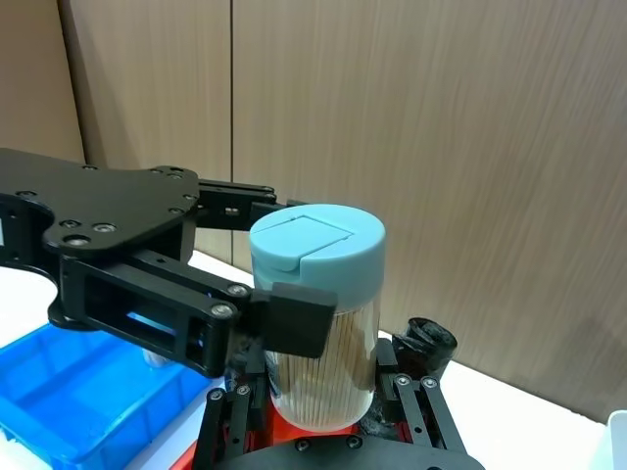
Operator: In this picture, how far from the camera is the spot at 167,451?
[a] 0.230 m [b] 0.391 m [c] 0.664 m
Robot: [b] 0.391 m
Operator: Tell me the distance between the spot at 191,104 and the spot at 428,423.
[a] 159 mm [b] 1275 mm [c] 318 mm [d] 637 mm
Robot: [d] 637 mm
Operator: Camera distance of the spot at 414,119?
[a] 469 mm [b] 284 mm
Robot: [a] 469 mm
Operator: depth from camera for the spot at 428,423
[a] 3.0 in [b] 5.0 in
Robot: [b] 5.0 in
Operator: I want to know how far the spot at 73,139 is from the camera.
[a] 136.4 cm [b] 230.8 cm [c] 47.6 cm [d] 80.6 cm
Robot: [d] 80.6 cm
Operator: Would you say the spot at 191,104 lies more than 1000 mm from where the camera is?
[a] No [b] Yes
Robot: [a] No
